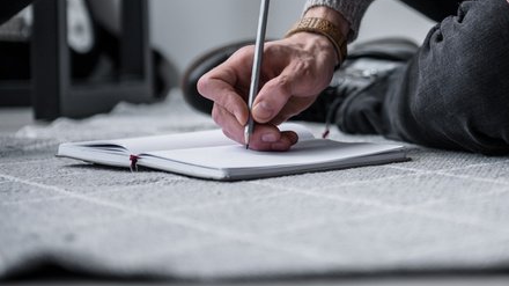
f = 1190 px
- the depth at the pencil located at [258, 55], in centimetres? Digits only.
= 102.8
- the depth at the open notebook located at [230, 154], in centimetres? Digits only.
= 103.6
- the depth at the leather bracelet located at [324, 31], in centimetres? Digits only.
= 111.3
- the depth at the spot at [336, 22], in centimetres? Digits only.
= 114.3
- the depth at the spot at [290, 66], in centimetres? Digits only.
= 105.4
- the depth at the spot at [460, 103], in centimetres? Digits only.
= 107.2
